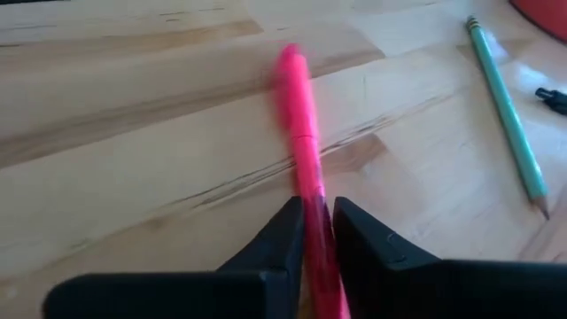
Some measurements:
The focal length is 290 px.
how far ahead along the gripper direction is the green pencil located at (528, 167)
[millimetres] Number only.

25

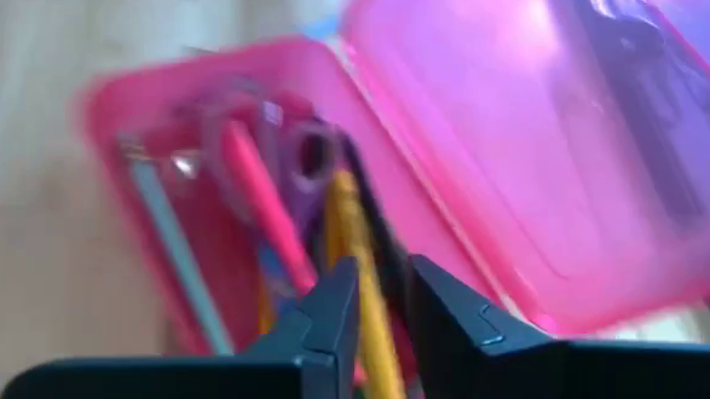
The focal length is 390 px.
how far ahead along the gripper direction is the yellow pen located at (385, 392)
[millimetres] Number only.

19

